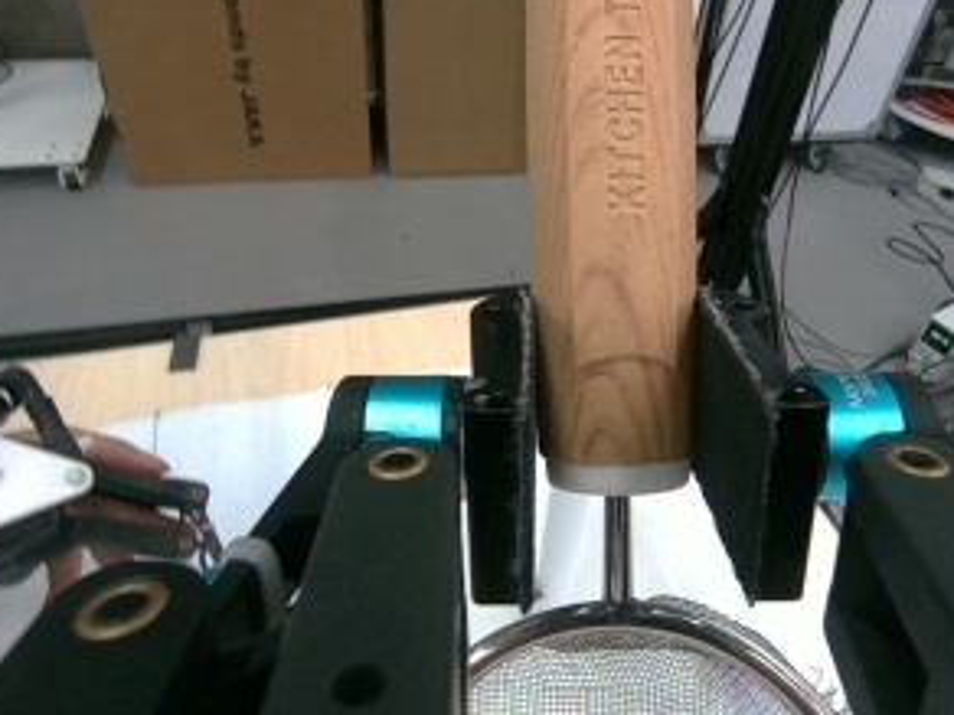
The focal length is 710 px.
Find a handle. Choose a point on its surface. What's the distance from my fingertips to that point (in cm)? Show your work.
Where the fingertips would meet: at (594, 363), depth ≈ 11.2 cm
Handle: at (612, 194), depth ≈ 9.5 cm
Ahead = object depth − fingertip depth = 9.5 − 11.2 = -1.7 cm
Right of the fingertips ≈ 0.1 cm
Down from the fingertips ≈ -2.4 cm
Total distance = √(ahead² + right² + down²) = √((-1.7)² + 0.1² + (-2.4)²) = 2.9 cm
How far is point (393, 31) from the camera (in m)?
1.73
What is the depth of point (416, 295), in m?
1.62
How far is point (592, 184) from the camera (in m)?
0.10
